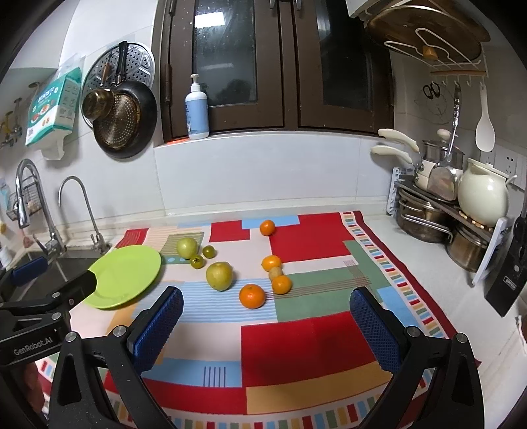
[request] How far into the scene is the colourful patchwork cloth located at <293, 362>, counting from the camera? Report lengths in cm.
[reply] About 22.2 centimetres.
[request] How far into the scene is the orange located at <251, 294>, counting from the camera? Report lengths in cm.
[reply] About 30.4 centimetres.
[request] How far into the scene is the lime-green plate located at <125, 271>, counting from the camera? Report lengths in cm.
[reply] About 38.2 centimetres.
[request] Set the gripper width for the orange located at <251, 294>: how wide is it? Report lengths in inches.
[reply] About 1.6 inches.
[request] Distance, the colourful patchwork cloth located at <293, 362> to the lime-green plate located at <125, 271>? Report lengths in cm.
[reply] About 40.4 centimetres.
